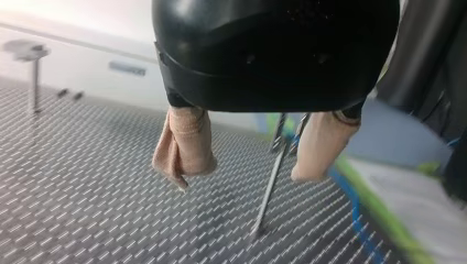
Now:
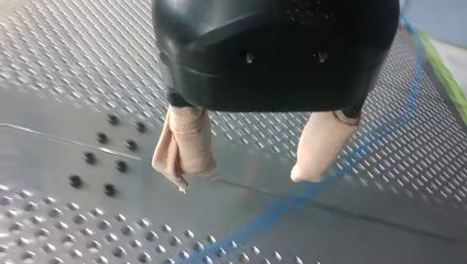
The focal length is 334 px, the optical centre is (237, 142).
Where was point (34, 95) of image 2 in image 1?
out of view
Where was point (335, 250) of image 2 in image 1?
out of view
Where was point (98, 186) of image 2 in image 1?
out of view
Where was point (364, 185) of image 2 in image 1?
out of view
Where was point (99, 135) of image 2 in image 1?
out of view
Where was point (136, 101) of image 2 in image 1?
out of view
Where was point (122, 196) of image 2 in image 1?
out of view
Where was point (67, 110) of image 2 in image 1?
out of view
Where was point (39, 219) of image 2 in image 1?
out of view
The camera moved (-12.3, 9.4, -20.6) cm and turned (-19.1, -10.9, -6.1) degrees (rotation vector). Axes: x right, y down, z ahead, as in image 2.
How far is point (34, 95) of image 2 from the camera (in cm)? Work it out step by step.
Match in image 1: out of view, so can't triangulate
Estimated depth ≈ 36.7 cm
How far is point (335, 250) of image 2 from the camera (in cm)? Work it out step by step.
Match in image 1: out of view, so can't triangulate
Estimated depth ≈ 31.9 cm
